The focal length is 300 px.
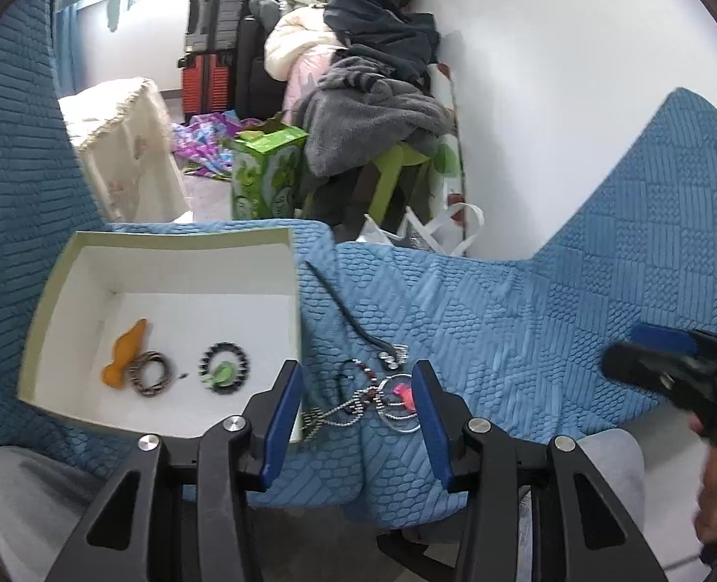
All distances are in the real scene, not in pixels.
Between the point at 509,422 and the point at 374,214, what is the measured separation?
1.903 feet

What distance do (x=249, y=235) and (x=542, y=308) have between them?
0.47 meters

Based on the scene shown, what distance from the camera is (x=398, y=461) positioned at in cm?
26.2

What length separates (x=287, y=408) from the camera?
0.302 ft

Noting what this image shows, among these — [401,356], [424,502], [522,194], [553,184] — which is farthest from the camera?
[522,194]

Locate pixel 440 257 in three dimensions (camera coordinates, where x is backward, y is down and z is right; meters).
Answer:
(-0.457, -0.052, 0.128)

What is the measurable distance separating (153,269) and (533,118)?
76.3cm

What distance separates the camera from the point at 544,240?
1.797 ft

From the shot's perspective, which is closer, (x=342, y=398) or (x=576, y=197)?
(x=342, y=398)

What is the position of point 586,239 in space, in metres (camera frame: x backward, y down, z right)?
(-0.380, -0.083, 0.372)

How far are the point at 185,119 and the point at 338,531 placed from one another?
5.782ft

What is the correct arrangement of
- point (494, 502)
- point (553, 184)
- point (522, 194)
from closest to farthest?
point (494, 502), point (553, 184), point (522, 194)

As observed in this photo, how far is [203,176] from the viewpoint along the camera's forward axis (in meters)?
1.03

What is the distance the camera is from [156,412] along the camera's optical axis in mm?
226

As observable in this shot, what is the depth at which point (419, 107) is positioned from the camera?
0.54m

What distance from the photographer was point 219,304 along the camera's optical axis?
0.31m

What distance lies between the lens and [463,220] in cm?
78.3

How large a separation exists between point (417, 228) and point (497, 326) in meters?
0.35

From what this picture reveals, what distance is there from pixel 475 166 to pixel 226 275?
0.72 meters

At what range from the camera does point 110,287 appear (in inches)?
10.58

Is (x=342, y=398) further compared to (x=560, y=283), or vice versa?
(x=560, y=283)

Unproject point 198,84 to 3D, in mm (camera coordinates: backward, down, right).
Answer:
(-1024, -990, -763)
